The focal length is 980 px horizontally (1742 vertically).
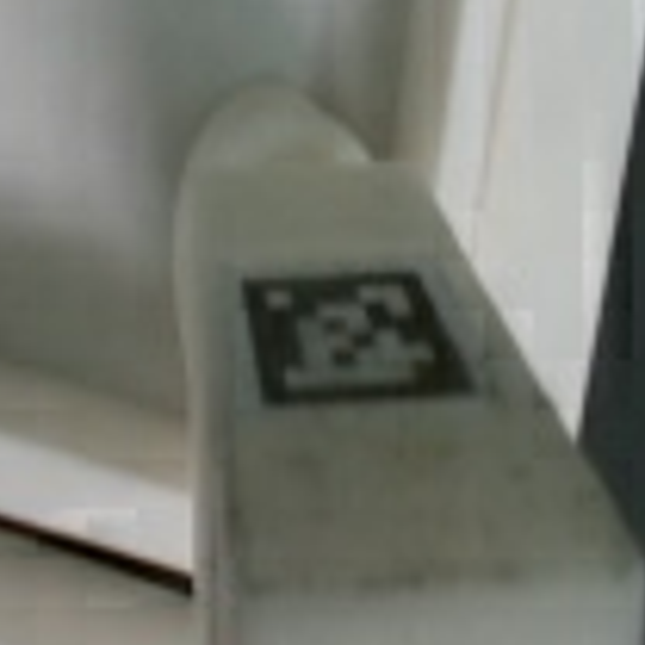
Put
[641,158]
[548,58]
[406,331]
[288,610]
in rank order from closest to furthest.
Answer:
[288,610]
[406,331]
[548,58]
[641,158]

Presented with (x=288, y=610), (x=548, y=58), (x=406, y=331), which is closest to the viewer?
(x=288, y=610)

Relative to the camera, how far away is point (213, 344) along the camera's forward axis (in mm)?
98

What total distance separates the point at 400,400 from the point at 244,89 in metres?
0.079

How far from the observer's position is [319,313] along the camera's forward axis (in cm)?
10.2

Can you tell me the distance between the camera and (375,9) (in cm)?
16.7

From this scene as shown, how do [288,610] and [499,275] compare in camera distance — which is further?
[499,275]

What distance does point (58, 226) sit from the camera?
159mm

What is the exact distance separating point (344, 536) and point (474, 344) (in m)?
0.026

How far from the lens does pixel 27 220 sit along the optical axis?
0.518ft

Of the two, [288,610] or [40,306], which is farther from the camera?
[40,306]

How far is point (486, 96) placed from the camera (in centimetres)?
14.8

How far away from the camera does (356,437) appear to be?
0.087 meters

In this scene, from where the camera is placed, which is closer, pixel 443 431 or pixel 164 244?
pixel 443 431

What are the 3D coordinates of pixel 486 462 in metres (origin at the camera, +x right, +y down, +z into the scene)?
(0.014, 0.007, 0.085)

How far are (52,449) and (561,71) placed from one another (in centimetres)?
8.1

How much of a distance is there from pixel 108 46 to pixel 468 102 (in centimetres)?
5.8

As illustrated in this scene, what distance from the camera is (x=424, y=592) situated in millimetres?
75

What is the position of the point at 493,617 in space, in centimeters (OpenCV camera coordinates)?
(1.3, 1.3, 7.6)

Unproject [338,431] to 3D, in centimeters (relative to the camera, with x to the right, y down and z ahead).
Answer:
(0.1, 0.5, 8.7)

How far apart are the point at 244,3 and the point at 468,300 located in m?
0.070

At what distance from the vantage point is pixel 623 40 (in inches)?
5.92
